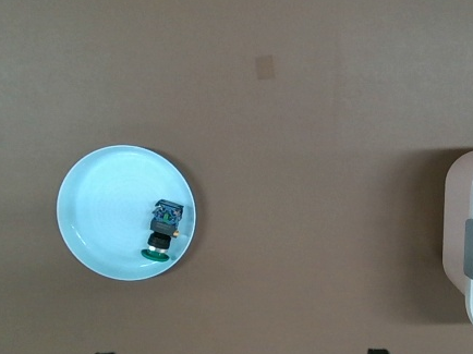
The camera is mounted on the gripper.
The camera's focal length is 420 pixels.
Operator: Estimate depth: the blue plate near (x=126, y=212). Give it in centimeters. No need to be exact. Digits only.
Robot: 58
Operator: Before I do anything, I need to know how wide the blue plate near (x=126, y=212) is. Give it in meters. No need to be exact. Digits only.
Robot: 0.19
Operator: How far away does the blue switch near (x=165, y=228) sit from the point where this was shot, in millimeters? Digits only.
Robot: 554
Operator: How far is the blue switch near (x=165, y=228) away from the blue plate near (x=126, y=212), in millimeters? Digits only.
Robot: 67
